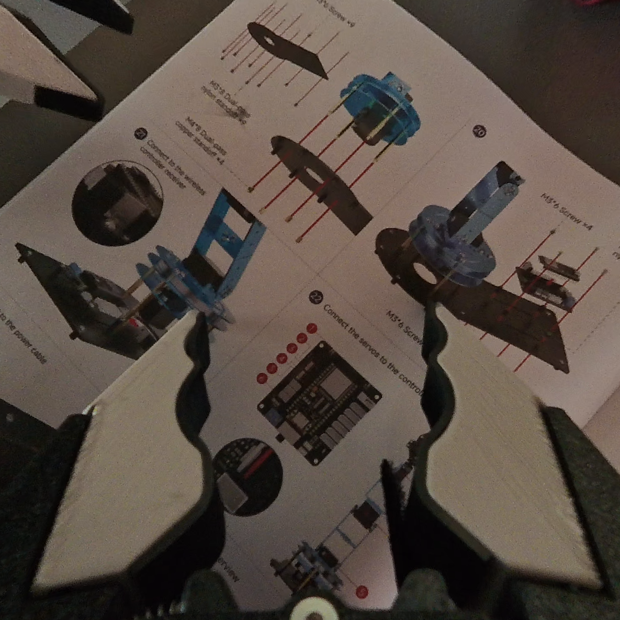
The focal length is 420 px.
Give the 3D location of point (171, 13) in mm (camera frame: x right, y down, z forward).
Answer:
(-56, -121, 191)

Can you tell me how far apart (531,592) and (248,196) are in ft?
0.486

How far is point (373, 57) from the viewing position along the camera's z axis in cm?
18.0

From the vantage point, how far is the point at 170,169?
171 millimetres

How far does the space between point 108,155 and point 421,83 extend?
0.413ft

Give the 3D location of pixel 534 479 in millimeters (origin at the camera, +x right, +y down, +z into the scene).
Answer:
(40, 30, 70)

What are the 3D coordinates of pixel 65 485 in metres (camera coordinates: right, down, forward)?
(-0.042, 0.031, 0.072)

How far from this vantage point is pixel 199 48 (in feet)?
0.606

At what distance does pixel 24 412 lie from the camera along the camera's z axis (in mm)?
147

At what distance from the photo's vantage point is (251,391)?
145mm

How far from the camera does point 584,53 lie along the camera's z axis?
175 mm

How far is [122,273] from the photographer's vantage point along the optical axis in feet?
0.525

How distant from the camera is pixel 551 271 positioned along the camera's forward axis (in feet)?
0.495

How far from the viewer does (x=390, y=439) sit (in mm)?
138
